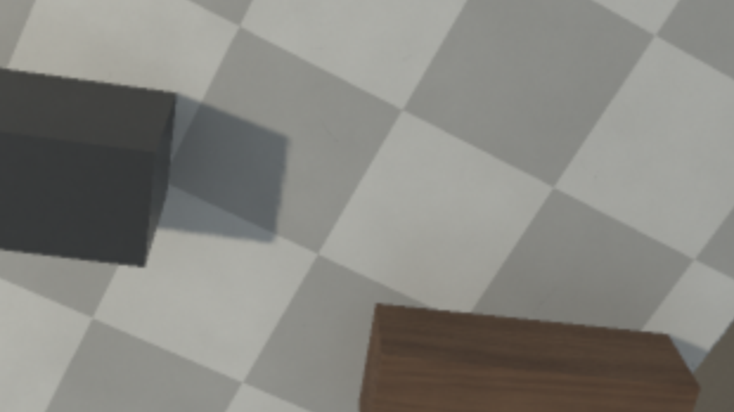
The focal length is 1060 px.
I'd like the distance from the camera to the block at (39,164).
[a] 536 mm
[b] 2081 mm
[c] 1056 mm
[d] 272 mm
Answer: [d] 272 mm
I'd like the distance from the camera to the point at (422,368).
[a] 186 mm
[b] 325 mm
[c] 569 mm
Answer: [b] 325 mm
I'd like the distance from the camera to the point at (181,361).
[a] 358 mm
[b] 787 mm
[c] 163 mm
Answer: [a] 358 mm
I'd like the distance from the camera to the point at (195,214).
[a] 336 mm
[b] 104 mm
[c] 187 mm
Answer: [a] 336 mm
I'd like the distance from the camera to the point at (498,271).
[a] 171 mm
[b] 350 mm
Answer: [b] 350 mm
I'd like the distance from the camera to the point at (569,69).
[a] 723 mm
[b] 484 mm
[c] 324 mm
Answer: [c] 324 mm
